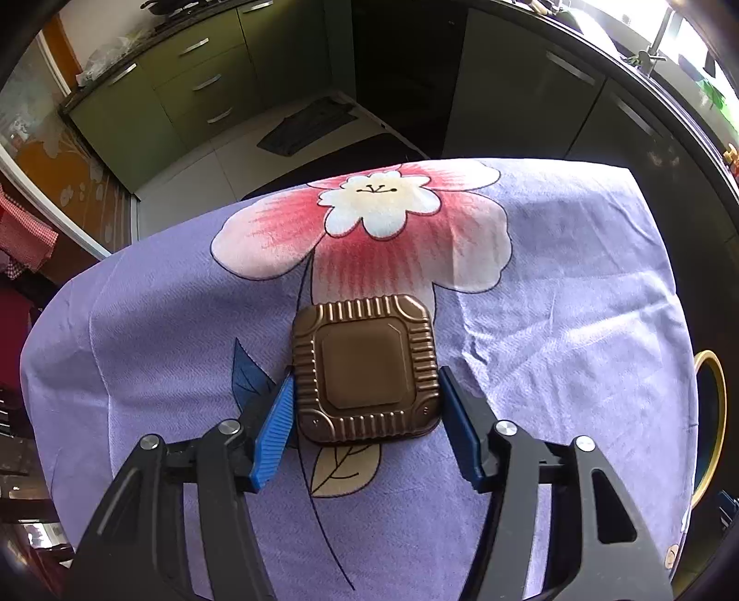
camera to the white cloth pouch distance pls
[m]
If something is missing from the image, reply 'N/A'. N/A
Tell me the distance from the viewpoint to the brown tray. [m]
If something is missing from the image, reply 'N/A'. Around 0.108 m
Estimate the camera's range to the surface at (190, 328). [m] Around 0.134 m
How far from the camera would you say the surface at (405, 185) is? [m] Around 0.145 m
